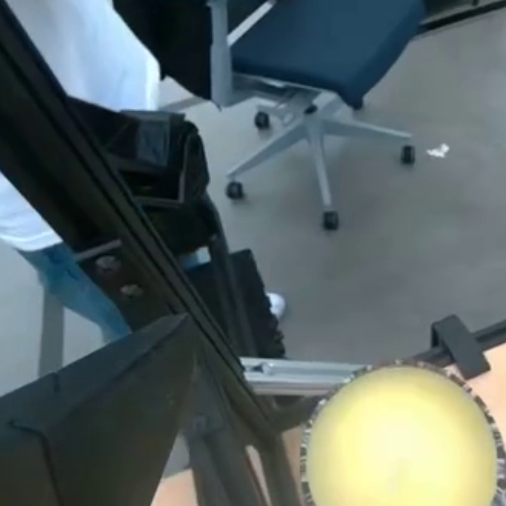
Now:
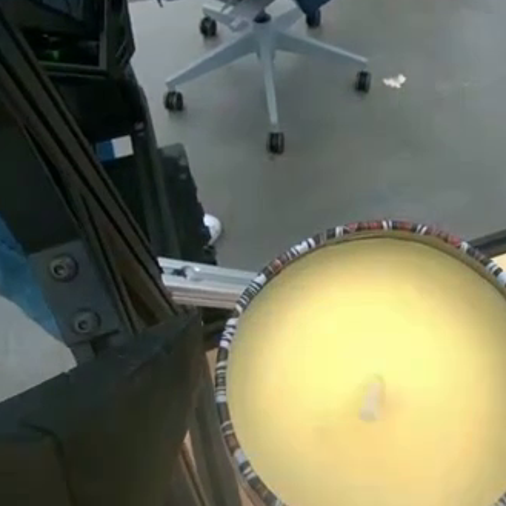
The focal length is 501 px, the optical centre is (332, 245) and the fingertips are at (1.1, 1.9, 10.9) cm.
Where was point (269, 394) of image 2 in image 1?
[333, 478]
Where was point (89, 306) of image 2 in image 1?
[203, 412]
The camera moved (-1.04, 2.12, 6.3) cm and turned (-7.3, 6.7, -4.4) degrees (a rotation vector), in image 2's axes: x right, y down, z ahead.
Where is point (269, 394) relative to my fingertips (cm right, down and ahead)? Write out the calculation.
Same point in image 1: (333, 478)
Lens distortion: small
Without the rotation = (333, 478) rotated by (7.3, -6.7, 4.4) degrees = (261, 403)
Disparity in y = 403 - 394 = 9 px, too small to triangulate
Depth by eye ≈ 9.0 cm
Right of the camera = (x - centre x) · depth / focal length = (269 - 332) · 9.0 / 501 = -1.1 cm
Down from the camera = (y - centre y) · depth / focal length = (394 - 245) · 9.0 / 501 = 2.7 cm
From the fingertips = (right, down, depth) - fingertips = (-1.1, 2.7, 9.0) - (1.1, 1.9, 10.9) = (-2.2, 0.8, -1.9) cm
Would closing now pinch that exact spot? maybe
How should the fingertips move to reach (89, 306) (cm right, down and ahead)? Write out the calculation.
Same point in image 1: (203, 412)
Lens distortion: small
Without the rotation = (203, 412) rotated by (7.3, -6.7, 4.4) degrees = (133, 336)
Disparity in x = 133 - 89 = 44 px
Pixels from centre = 133 - 332 = -199 px
Depth = (focal length · move right - pixels from centre · move ahead) / disparity = (501 · (-1.04) - (-199) · 6.3) / 44 = (-521.04 - (-1253.7)) / 44 = 732.66 / 44 = 16.7 cm
Right of the camera = (x - centre x) · depth / focal length = (89 - 332) · 16.7 / 501 = -8.1 cm
Down from the camera = (y - centre y) · depth / focal length = (306 - 245) · 16.7 / 501 = 2.0 cm
From the fingertips = (right, down, depth) - fingertips = (-8.1, 2.0, 16.7) - (1.1, 1.9, 10.9) = (-9.2, 0.1, 5.8) cm
Would closing now pinch that exact spot? no
